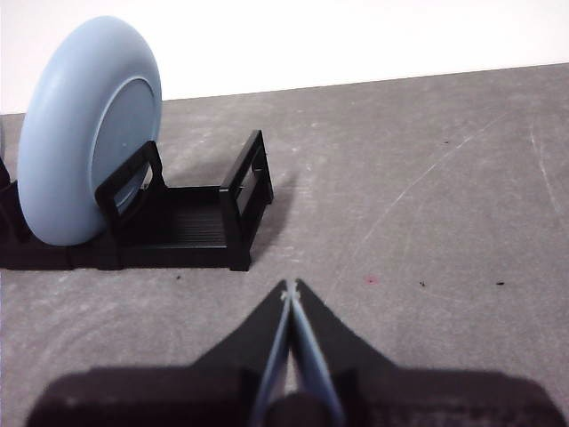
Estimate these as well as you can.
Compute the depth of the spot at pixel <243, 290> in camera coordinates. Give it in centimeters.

About 31.5 centimetres.

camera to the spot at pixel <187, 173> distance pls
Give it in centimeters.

About 51.2 centimetres.

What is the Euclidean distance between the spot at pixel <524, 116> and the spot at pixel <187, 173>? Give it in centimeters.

About 43.9 centimetres.

